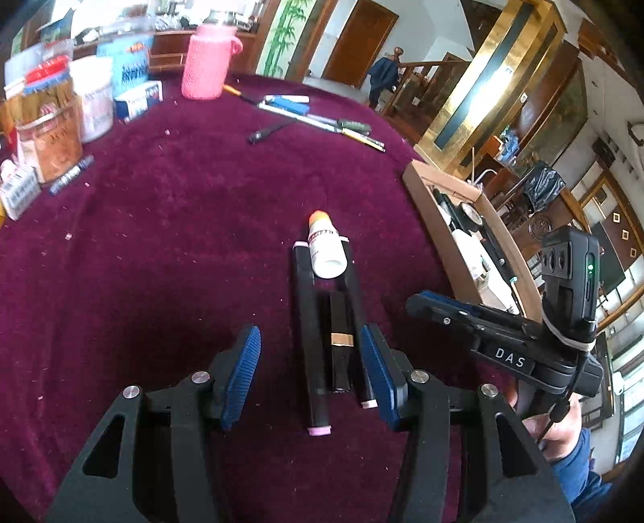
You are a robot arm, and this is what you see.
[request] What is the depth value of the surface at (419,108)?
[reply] 2.685 meters
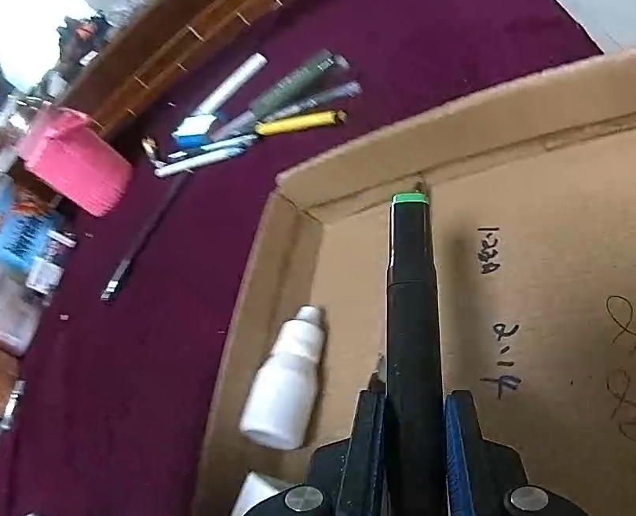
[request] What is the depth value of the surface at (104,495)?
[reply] 0.286 meters
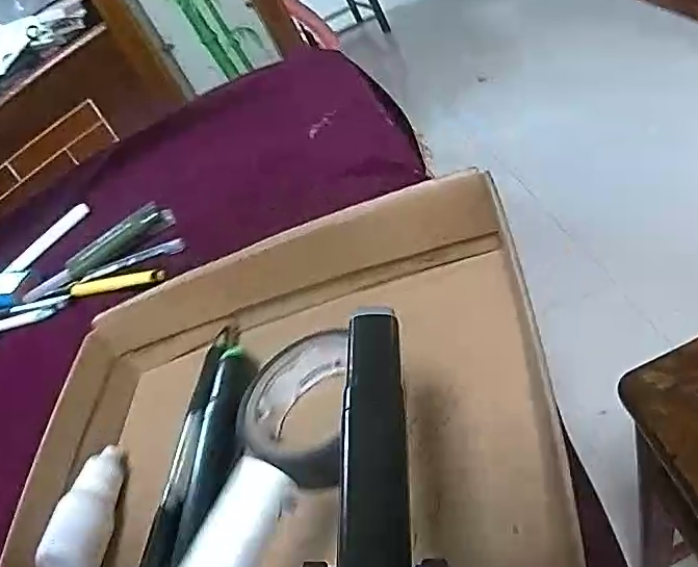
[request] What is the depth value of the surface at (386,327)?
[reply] 0.168 meters
